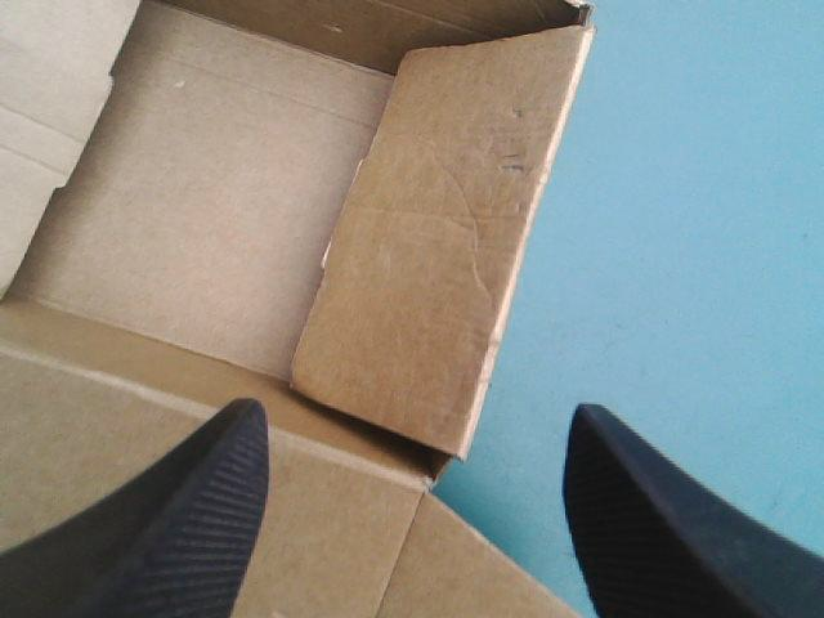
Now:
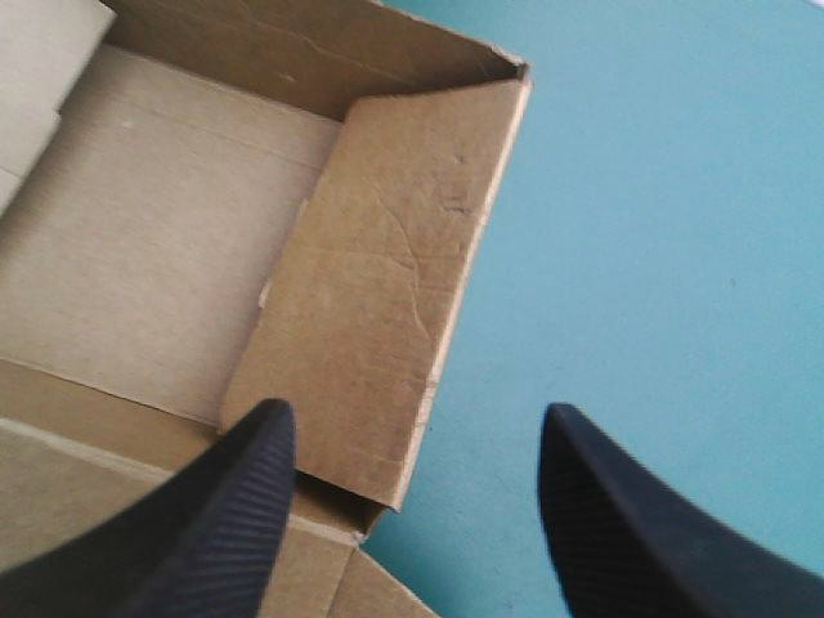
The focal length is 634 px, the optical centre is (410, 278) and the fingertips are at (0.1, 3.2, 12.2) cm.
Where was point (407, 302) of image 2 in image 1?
[467, 263]
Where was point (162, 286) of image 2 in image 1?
[226, 247]
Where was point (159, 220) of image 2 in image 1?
[217, 181]
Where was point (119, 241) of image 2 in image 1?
[181, 203]
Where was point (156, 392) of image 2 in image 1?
[228, 347]
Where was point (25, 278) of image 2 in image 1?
[96, 240]
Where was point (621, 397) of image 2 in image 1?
[683, 356]
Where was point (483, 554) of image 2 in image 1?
[544, 505]
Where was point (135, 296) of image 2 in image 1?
[201, 257]
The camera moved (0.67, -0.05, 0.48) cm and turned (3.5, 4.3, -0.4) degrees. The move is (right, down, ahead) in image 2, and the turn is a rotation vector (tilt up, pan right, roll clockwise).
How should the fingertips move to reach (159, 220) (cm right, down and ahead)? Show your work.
Match in image 1: (217, 181)
Lens distortion: small
Without the rotation = (217, 181) rotated by (-3.5, -4.3, 0.4) degrees = (166, 217)
Shift in x = 166 - 159 = 7 px, too small to triangulate
Depth ≈ 32.7 cm
Right of the camera = (x - centre x) · depth / focal length = (159 - 410) · 32.7 / 634 = -12.9 cm
Down from the camera = (y - centre y) · depth / focal length = (220 - 278) · 32.7 / 634 = -3.0 cm
Offset = (right, down, depth) - fingertips = (-12.9, -3.0, 32.7) - (0.1, 3.2, 12.2) = (-13.0, -6.2, 20.5) cm
Would the fingertips close on that exact spot? no
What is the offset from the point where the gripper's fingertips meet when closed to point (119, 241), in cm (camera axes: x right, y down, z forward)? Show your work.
Match in image 1: (181, 203)
Lens distortion: small
Without the rotation = (181, 203) rotated by (-3.5, -4.3, 0.4) degrees = (127, 239)
Shift in x = 127 - 119 = 8 px, too small to triangulate
Depth ≈ 32.2 cm
Right of the camera = (x - centre x) · depth / focal length = (119 - 410) · 32.2 / 634 = -14.8 cm
Down from the camera = (y - centre y) · depth / focal length = (241 - 278) · 32.2 / 634 = -1.9 cm
Offset = (right, down, depth) - fingertips = (-14.8, -1.9, 32.2) - (0.1, 3.2, 12.2) = (-14.9, -5.1, 20.0) cm
Would the fingertips close on that exact spot? no
